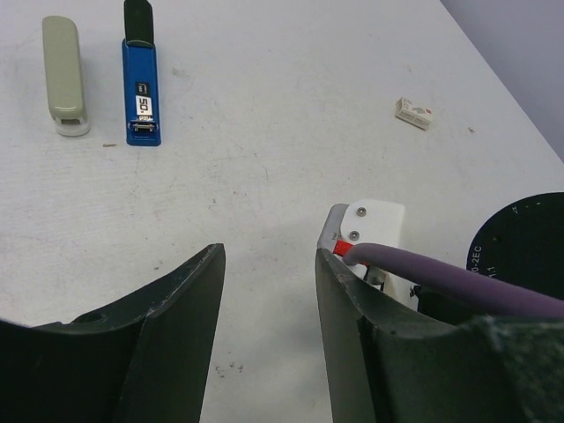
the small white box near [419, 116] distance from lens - 0.490 meters
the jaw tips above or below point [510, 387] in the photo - above
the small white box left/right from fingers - 0.199 meters right
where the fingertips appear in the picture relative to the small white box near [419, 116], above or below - below
